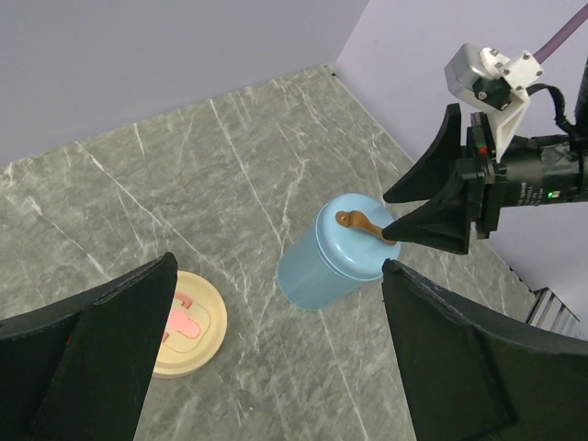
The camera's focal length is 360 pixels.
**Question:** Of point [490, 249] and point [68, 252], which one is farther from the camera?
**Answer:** point [490, 249]

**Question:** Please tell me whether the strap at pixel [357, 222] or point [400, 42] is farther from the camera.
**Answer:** point [400, 42]

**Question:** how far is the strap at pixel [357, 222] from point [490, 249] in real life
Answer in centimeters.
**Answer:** 50.2 centimeters

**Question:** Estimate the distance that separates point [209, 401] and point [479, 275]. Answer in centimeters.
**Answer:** 56.3 centimeters

